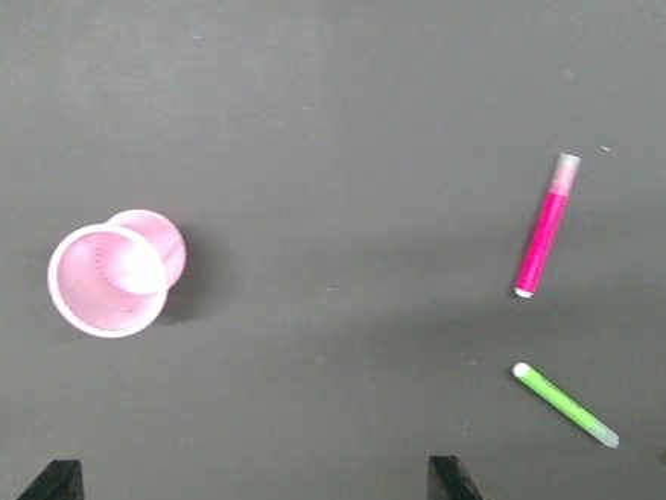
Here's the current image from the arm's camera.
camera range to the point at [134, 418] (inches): 22
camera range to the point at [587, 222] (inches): 22
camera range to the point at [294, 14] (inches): 20
